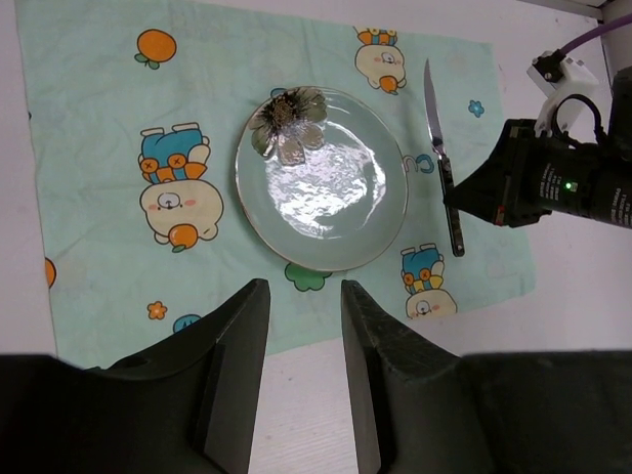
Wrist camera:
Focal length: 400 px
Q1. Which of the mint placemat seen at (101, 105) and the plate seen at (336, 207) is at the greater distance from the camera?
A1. the plate

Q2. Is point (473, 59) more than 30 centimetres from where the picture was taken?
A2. yes

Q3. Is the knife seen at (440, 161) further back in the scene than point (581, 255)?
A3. no

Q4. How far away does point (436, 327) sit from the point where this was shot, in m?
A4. 0.471 metres

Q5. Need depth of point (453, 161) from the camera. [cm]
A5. 51.6 centimetres

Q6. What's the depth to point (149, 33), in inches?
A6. 15.1 inches

